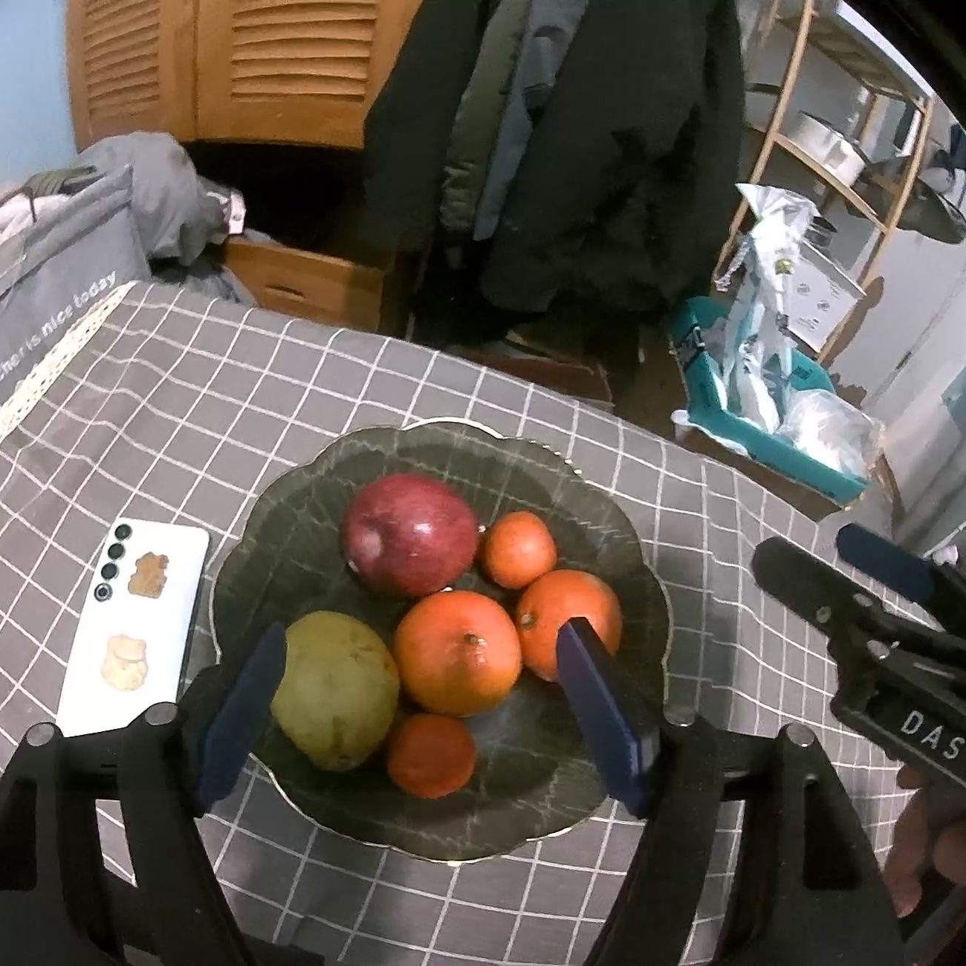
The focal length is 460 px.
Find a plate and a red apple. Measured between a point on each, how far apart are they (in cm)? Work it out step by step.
Plate: at (287, 521), depth: about 27.1 cm
Red apple: at (410, 533), depth: about 22.6 cm
Offset across the image: about 7.6 cm
Depth offset = 27.1 - 22.6 = 4.5 cm
Total distance = sqrt(offset across the image^2 + depth offset^2) = sqrt(7.6^2 + 4.5^2) = 8.8 cm
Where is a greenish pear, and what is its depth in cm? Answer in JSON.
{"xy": [336, 688], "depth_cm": 18.0}
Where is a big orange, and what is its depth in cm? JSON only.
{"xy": [458, 652], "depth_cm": 20.2}
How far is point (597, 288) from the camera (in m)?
0.549
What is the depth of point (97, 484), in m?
0.266
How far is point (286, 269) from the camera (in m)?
0.715
